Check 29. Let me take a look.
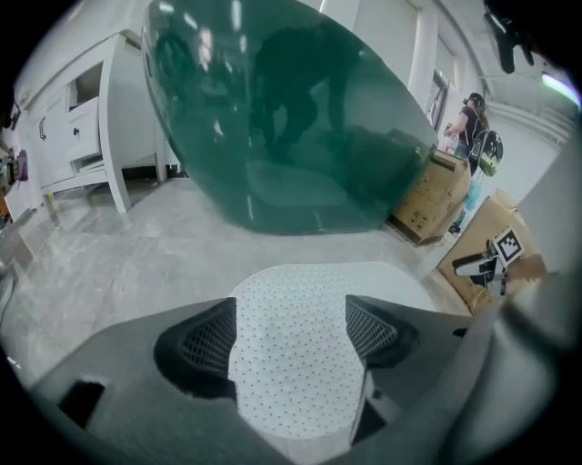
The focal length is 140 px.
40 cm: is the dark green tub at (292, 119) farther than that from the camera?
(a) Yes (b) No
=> b
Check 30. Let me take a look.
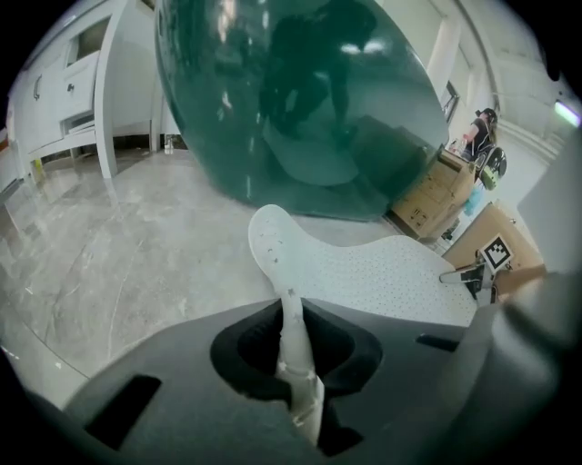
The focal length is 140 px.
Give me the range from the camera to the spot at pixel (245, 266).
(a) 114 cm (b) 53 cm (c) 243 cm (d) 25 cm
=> d
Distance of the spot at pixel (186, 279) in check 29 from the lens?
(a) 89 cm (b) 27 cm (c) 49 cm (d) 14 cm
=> b
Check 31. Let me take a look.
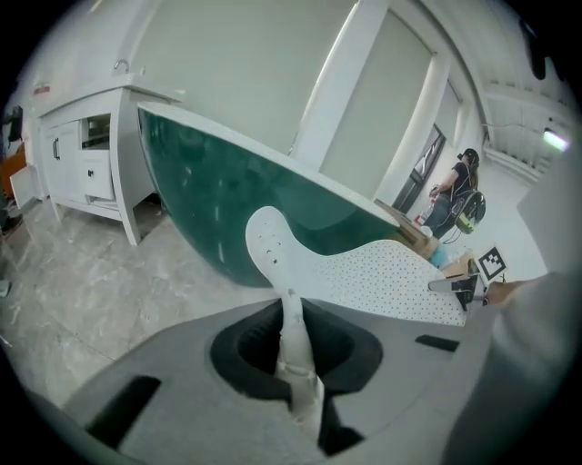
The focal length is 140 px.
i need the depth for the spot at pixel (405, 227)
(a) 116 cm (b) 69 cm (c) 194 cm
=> b
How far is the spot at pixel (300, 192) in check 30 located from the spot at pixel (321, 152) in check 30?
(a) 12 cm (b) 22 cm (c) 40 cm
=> a
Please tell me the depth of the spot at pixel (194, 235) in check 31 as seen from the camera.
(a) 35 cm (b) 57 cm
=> a
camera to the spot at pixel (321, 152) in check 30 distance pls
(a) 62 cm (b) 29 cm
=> b
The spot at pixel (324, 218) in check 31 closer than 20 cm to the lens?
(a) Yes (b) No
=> b
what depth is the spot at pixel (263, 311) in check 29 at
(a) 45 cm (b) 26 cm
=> b
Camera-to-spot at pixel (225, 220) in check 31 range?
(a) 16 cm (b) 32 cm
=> b
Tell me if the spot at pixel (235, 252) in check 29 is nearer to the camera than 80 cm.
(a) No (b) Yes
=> b
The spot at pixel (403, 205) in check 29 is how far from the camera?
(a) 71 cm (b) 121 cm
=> a
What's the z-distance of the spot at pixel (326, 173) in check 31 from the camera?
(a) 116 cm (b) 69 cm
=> a
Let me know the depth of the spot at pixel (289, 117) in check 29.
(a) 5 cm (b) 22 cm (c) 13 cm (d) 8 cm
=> b
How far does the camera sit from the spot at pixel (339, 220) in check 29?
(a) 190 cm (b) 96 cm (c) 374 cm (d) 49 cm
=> d
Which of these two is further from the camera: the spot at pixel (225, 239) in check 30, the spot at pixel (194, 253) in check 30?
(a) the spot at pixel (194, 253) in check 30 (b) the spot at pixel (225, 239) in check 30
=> b
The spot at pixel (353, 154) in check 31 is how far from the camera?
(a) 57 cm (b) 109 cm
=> b
